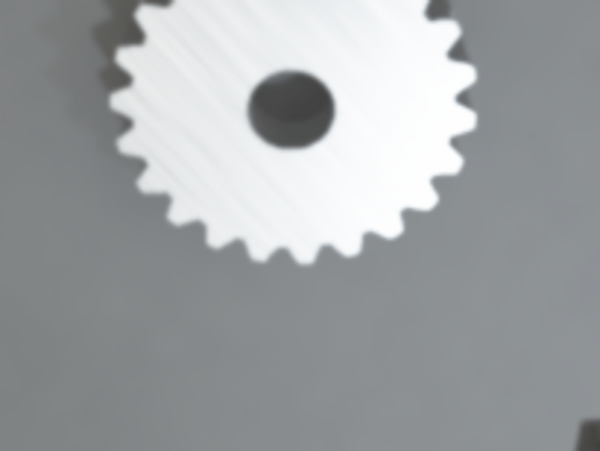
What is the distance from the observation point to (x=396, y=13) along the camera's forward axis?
0.522 ft

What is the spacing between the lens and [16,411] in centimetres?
21.2

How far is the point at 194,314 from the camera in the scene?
0.655 feet

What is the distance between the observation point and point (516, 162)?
0.18m

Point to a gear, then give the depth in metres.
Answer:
(294,27), 0.160 metres

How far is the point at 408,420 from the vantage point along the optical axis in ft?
0.70

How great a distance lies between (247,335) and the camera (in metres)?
0.20

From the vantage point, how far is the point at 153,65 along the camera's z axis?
0.16m

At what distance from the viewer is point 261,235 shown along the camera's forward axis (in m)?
0.18
